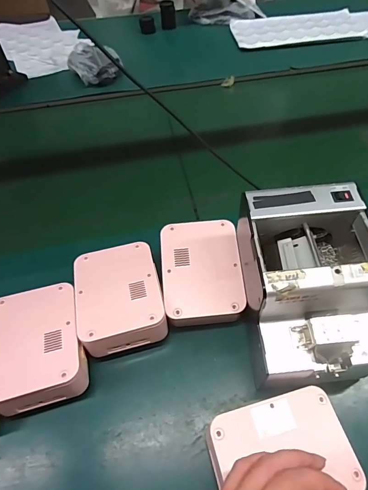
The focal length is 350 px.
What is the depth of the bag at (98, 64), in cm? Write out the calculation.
Opposite edges: (67, 64), (122, 64)
Real size ≈ 12.8 cm
Size in the image = 122 - 67 = 55 px
Distance from the camera = focal length · real size / size in the image = 350 · 12.8 / 55 = 81.5 cm
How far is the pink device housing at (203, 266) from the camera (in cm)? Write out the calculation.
Opposite edges: (203, 220), (203, 324)
Real size ≈ 13.2 cm
Size in the image = 324 - 220 = 104 px
Distance from the camera = focal length · real size / size in the image = 350 · 13.2 / 104 = 44.4 cm
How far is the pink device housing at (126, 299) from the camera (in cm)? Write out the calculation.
Opposite edges: (104, 249), (128, 349)
Real size ≈ 12.7 cm
Size in the image = √((128 - 104)² + (349 - 249)²) = 103 px
Distance from the camera = focal length · real size / size in the image = 350 · 12.7 / 103 = 43.2 cm
